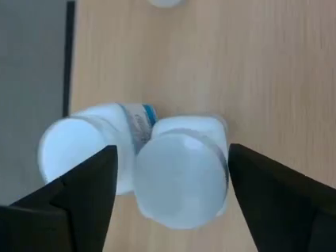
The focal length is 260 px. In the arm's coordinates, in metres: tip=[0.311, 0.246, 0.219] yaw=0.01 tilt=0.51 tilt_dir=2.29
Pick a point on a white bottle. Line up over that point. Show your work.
White bottle: at (180, 174)
Going straight down, the gripper lands at: (172, 156)
Error right in the image ≈ 0.006 m
Error up in the image ≈ -0.005 m
Image right, in the arm's axes = (cos(yaw), sin(yaw)) = (cos(0.01), sin(0.01)) = (1.000, 0.010)
Image up, in the arm's axes = (-sin(yaw), cos(yaw)) = (-0.010, 1.000)
Move = error right × image right + error up × image up = 0.006 × (1.000, 0.010) + (-0.005) × (-0.010, 1.000) = (0.006, -0.005) m
New position = tip + move = (0.311, 0.246) + (0.006, -0.005) = (0.317, 0.241) m
Distance to move = √(0.006² + (-0.005)²) = 0.008 m
Already lined up (within 0.02 m)? 0.008 < 0.02, so yes
